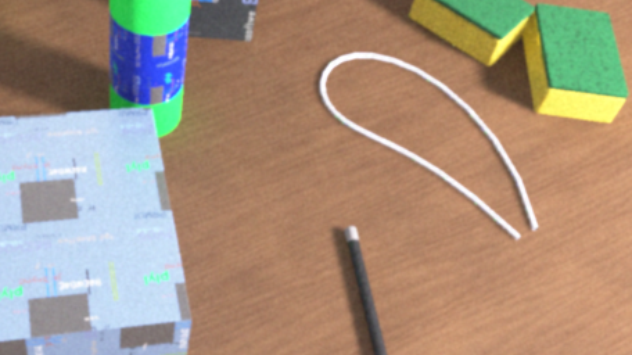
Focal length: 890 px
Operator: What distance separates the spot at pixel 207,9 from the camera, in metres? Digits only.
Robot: 0.802
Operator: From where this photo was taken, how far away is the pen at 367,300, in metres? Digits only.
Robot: 0.672
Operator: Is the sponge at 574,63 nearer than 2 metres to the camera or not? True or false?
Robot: True
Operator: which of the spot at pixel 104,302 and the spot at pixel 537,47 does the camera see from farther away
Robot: spot at pixel 537,47
